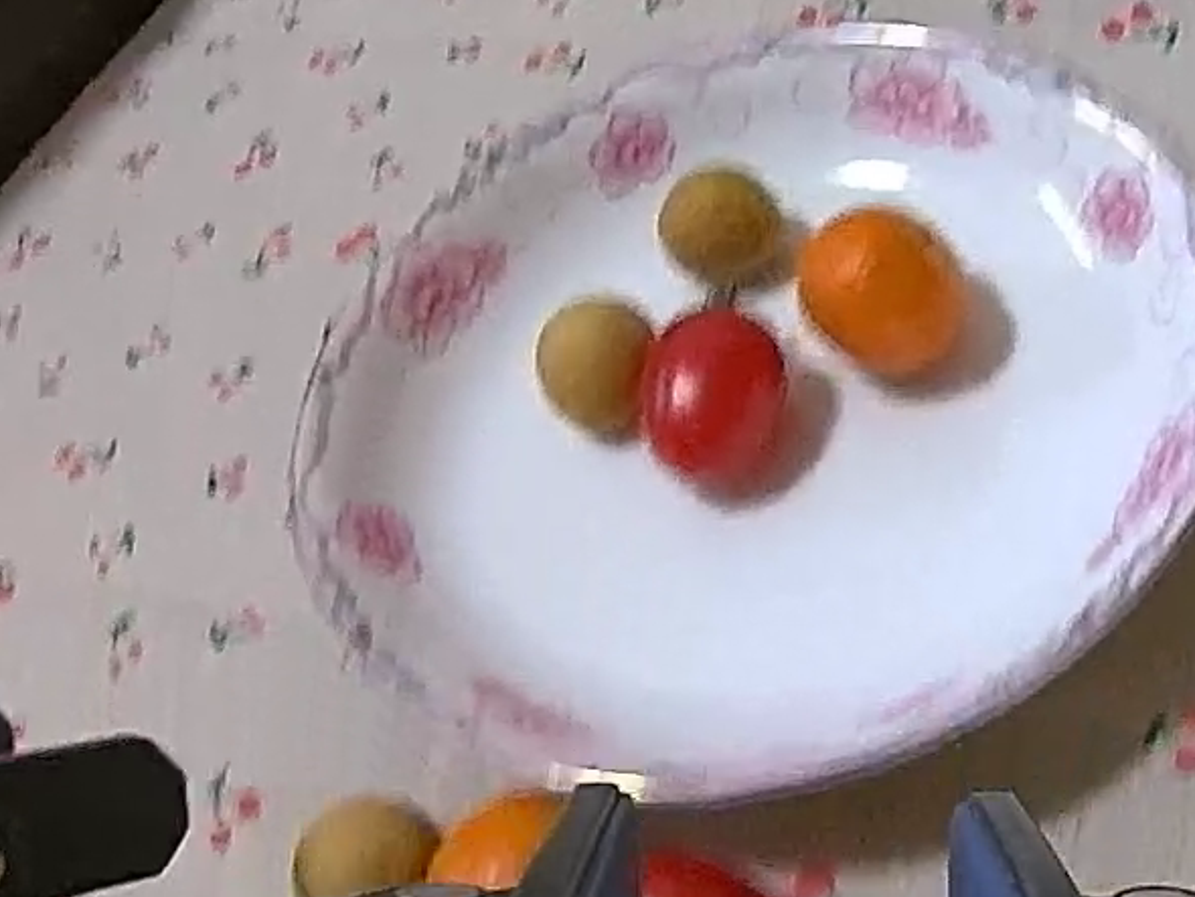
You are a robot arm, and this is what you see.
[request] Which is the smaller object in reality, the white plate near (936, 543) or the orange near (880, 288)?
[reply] The orange.
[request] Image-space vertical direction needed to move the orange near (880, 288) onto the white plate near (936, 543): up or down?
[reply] Down.
